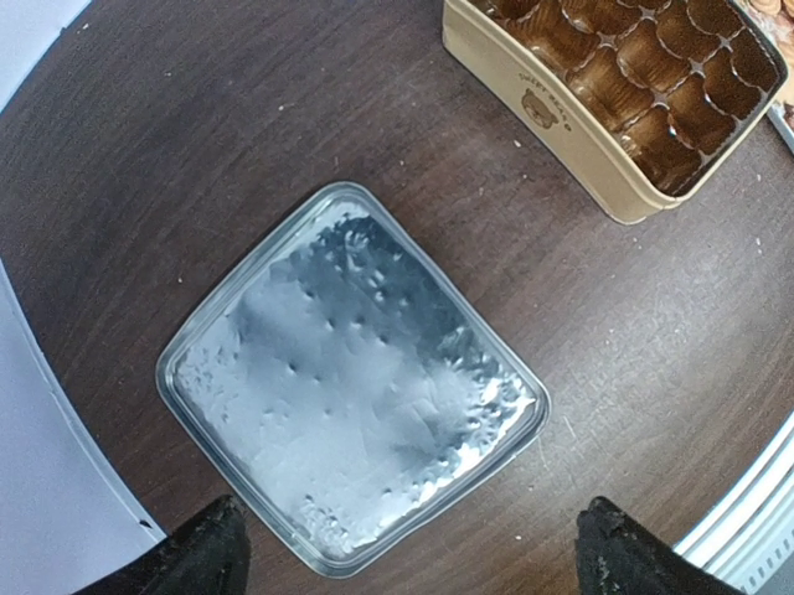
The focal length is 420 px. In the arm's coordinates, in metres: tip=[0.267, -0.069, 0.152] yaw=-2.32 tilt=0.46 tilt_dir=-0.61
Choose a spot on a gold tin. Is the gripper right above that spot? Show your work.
Gold tin: at (640, 92)
Spot straight below the gripper: (429, 410)
Error right in the image ~ 0.118 m
Error up in the image ~ 0.175 m
Image right, in the arm's axes = (cos(yaw), sin(yaw)) = (cos(-2.32), sin(-2.32)) = (-0.681, -0.732)
Image up, in the arm's axes = (-sin(yaw), cos(yaw)) = (0.732, -0.681)
Move = error right * image right + error up * image up = 0.118 * (-0.681, -0.732) + 0.175 * (0.732, -0.681) = (0.048, -0.206) m
New position = tip + move = (0.267, -0.069) + (0.048, -0.206) = (0.315, -0.275) m
Length of the move = sqrt(0.048**2 + (-0.206)**2) = 0.212 m
Lined up (within 0.02 m)? 0.212 >= 0.02, so no
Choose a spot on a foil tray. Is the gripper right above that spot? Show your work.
Foil tray: at (338, 378)
Spot straight below the gripper: (429, 410)
Error right in the image ~ -0.052 m
Error up in the image ~ 0.018 m
Image right, in the arm's axes = (cos(yaw), sin(yaw)) = (cos(-2.32), sin(-2.32)) = (-0.681, -0.732)
Image up, in the arm's axes = (-sin(yaw), cos(yaw)) = (0.732, -0.681)
Move = error right * image right + error up * image up = -0.052 * (-0.681, -0.732) + 0.018 * (0.732, -0.681) = (0.049, 0.026) m
New position = tip + move = (0.267, -0.069) + (0.049, 0.026) = (0.316, -0.043) m
Length of the move = sqrt(0.049**2 + 0.026**2) = 0.055 m
Lined up (within 0.02 m)? 0.055 >= 0.02, so no
